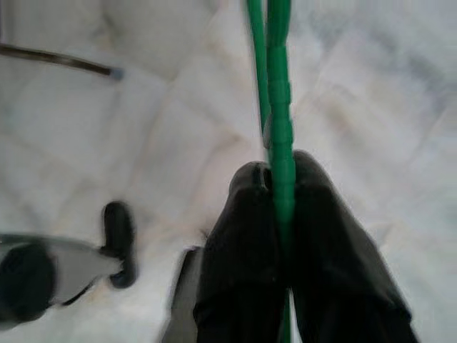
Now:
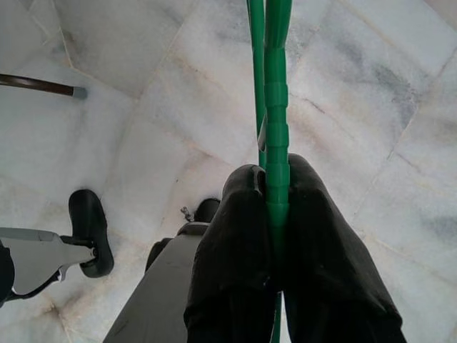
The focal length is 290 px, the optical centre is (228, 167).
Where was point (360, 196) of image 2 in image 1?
[391, 184]
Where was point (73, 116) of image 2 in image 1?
[109, 97]
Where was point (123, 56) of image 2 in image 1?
[159, 40]
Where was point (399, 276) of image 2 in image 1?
[430, 269]
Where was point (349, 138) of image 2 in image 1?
[381, 126]
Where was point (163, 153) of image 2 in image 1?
[195, 135]
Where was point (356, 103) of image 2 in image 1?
[389, 91]
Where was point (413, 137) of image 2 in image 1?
[447, 127]
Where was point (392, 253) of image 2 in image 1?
[423, 244]
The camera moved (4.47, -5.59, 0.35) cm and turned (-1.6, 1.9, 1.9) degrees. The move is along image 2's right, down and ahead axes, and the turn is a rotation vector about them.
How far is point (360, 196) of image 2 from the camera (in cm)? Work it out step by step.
Same point in image 1: (391, 184)
Lens distortion: small
Corrected for the turn = (391, 184) rotated by (1.6, -1.9, -1.9) degrees = (379, 171)
Shift in y = 171 - 196 = -25 px
Pixels from centre = 171 - 167 = 4 px
Depth = (focal length × move down - pixels from centre × move ahead) / shift = (290 × (-5.59) - 4 × 0.35) / (-25) = (-1621.1 - 1.4) / (-25) = -1622.5 / (-25) = 64.9 cm
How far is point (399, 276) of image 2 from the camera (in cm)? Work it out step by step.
Same point in image 1: (430, 269)
Lens distortion: small
Corrected for the turn = (430, 269) rotated by (1.6, -1.9, -1.9) degrees = (417, 251)
Shift in y = 251 - 276 = -25 px
Pixels from centre = 251 - 167 = 84 px
Depth = (focal length × move down - pixels from centre × move ahead) / shift = (290 × (-5.59) - 84 × 0.35) / (-25) = (-1621.1 - 29.4) / (-25) = -1650.5 / (-25) = 66.0 cm
